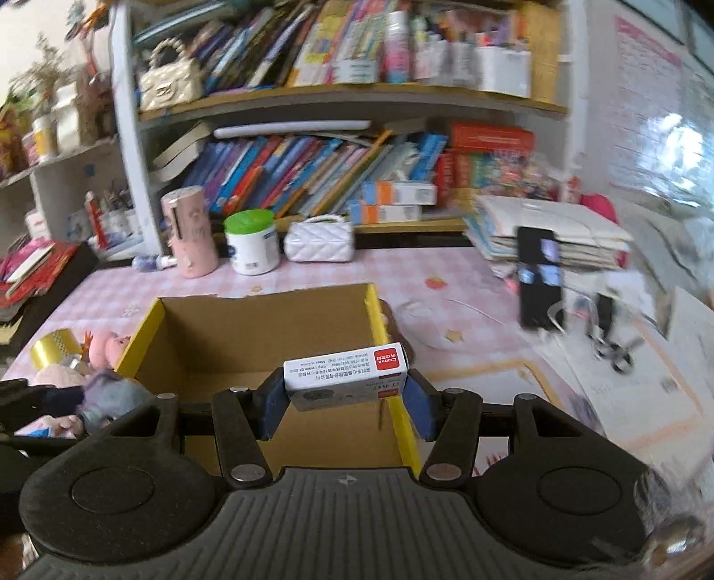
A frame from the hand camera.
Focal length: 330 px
Which of point (330, 171) or the red label at pixel (388, 360) is the shorter distance from the camera? The red label at pixel (388, 360).
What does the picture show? A gripper holds a small white box over an open cardboard box on a cluttered desk with a pink checked cloth and shelves of books behind it.
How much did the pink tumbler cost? Can't tell from the photo.
The spot at pixel (537, 276) — depth? Measure in inches. A rough figure will do. 17 inches.
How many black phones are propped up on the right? There is one black phone propped up on the right.
